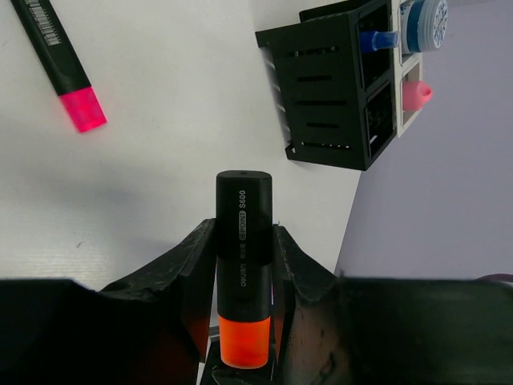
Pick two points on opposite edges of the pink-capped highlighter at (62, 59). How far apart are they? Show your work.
Real size: about 2.6 cm
Endpoints: (44, 68), (75, 53)
Size in pixels = sqrt((75 - 44)^2 + (68 - 53)^2) = 34 px
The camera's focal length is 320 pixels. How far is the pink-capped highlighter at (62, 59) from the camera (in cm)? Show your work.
Distance from the camera = focal length * real size / size in pixels = 320 * 2.6 / 34 = 24.5 cm
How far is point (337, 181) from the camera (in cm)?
62.4
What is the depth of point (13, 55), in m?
0.229
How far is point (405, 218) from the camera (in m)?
0.667
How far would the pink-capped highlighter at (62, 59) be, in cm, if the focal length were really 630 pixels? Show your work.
Distance from the camera = focal length * real size / size in pixels = 630 * 2.6 / 34 = 48.2 cm
